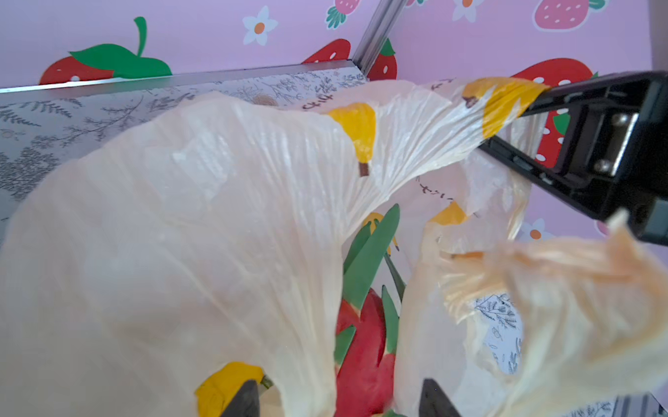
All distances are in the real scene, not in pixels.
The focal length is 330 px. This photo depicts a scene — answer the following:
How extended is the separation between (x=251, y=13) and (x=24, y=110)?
0.990 ft

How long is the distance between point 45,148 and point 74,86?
0.104 metres

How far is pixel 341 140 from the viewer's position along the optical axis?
0.478 feet

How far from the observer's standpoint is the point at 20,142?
341mm

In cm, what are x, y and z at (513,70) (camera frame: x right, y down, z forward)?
(29.7, -21.3, 54.1)

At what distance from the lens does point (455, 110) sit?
15.3 centimetres

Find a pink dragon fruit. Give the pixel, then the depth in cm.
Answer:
(363, 358), 27.7 cm

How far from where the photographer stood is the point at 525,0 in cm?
50.1

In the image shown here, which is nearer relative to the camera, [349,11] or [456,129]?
[456,129]

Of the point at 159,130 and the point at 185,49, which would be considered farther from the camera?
the point at 185,49

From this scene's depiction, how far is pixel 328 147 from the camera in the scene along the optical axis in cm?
14.6

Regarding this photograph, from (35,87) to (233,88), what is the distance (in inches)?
8.97

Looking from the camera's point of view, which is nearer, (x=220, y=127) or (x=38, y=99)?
(x=220, y=127)

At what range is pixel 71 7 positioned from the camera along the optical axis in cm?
36.1

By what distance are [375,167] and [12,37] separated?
42.9cm

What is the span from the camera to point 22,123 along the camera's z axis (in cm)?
35.2

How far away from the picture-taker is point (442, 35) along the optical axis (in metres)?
0.610

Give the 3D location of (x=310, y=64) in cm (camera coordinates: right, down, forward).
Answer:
(-4.6, -26.1, 64.3)
